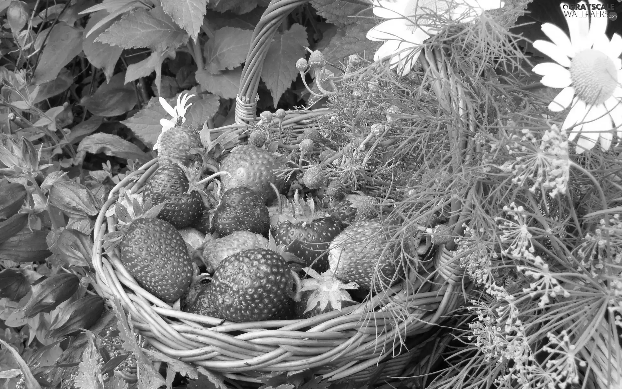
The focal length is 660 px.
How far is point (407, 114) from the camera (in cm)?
27.4
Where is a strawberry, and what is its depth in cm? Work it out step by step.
Position in the image: (250, 286)
Opposite edges: (209, 302), (290, 271)
Size in the image = √((290 − 209)² + (302 − 271)²) = 87 px
Actual size ≈ 3.5 cm
Depth = focal length × actual size ÷ size in the image = 660 × 3.5 ÷ 87 = 26.6 cm
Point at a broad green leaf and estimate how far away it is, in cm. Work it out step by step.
Position in the image: (145, 31)
Opposite edges: (95, 39), (183, 30)
Size in the image = √((183 − 95)² + (39 − 30)²) = 88 px
Actual size ≈ 5.7 cm
Depth = focal length × actual size ÷ size in the image = 660 × 5.7 ÷ 88 = 42.8 cm
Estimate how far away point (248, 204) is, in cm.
31.1
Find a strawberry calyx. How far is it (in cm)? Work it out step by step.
Position in the image: (325, 290)
Opposite edges: (301, 284), (353, 300)
Size in the image = √((353 − 301)² + (300 − 284)²) = 54 px
Actual size ≈ 2.3 cm
Depth = focal length × actual size ÷ size in the image = 660 × 2.3 ÷ 54 = 28.1 cm
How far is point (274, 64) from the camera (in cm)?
44.3
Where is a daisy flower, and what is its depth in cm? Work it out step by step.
Position in the image: (174, 113)
Opposite edges: (154, 149), (186, 93)
Size in the image = √((186 − 154)² + (149 − 93)²) = 64 px
Actual size ≈ 3.5 cm
Depth = focal length × actual size ÷ size in the image = 660 × 3.5 ÷ 64 = 36.1 cm
